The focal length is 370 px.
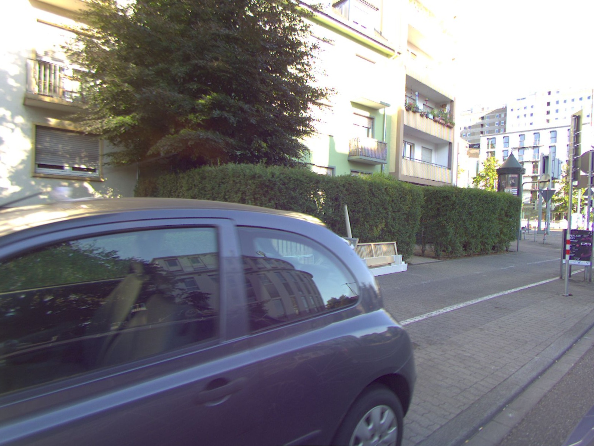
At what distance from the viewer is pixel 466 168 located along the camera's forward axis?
225 feet

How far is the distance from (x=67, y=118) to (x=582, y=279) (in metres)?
14.1

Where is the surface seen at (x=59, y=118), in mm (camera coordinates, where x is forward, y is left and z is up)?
(11481, 7203, 3080)

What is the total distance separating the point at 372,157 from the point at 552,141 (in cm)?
6696

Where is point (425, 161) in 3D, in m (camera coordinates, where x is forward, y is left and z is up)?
(22.53, -7.99, 3.64)

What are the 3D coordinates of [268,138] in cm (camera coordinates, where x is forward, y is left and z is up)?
(1013, 76, 224)

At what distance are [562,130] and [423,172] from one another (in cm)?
6228

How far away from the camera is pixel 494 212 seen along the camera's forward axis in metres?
13.6

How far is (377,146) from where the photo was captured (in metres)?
19.3

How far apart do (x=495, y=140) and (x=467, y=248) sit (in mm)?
72302

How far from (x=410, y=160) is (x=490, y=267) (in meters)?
12.0

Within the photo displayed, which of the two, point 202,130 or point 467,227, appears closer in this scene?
point 202,130

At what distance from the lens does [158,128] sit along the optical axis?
9.88 metres

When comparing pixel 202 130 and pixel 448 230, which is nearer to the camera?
pixel 202 130

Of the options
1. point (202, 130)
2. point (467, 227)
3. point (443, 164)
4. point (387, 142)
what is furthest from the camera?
point (443, 164)

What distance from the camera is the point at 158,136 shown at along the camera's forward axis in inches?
363

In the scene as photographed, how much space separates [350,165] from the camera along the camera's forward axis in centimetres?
1918

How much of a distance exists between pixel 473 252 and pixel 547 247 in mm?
6108

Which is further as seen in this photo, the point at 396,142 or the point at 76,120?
the point at 396,142

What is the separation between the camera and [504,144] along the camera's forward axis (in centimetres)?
7406

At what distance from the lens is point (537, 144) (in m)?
69.6

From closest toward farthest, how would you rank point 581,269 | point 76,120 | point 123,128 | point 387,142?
1. point 123,128
2. point 581,269
3. point 76,120
4. point 387,142

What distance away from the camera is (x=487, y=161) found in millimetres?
65643
